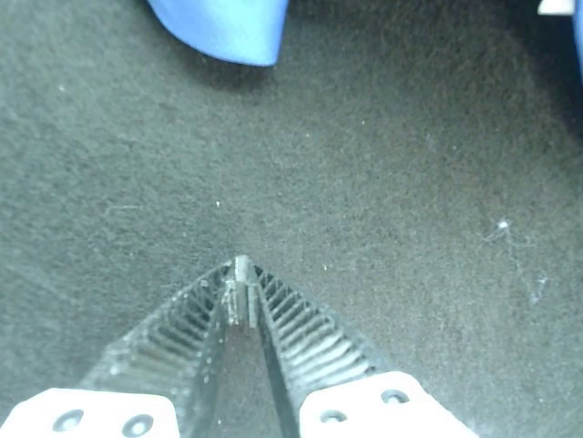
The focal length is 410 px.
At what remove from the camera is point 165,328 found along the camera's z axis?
95 millimetres

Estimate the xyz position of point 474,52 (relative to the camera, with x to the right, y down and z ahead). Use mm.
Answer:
(84, -70, 182)

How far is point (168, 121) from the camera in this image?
15.3cm

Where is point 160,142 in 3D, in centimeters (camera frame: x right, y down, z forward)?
(-4.4, -2.6, 15.3)

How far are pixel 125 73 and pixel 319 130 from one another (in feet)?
0.248

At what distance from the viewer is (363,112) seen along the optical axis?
0.172 meters

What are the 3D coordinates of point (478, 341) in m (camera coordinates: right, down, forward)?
(0.092, 0.060, 0.195)

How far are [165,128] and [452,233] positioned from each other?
0.429 ft

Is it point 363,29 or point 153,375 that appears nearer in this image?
point 153,375

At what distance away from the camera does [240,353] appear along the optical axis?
15.7 cm

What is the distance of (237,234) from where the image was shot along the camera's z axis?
0.163 meters

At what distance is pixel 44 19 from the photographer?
14.1cm

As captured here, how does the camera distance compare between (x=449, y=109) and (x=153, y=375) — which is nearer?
(x=153, y=375)

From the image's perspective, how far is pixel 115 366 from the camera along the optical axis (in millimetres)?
85

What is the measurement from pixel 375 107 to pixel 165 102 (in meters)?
0.085

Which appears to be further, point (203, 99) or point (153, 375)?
point (203, 99)

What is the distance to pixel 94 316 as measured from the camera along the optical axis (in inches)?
6.00

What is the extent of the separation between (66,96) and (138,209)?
0.150 ft

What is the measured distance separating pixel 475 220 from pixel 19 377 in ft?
0.639

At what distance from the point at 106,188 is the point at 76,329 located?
0.172 ft

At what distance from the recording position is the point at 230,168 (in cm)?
16.0
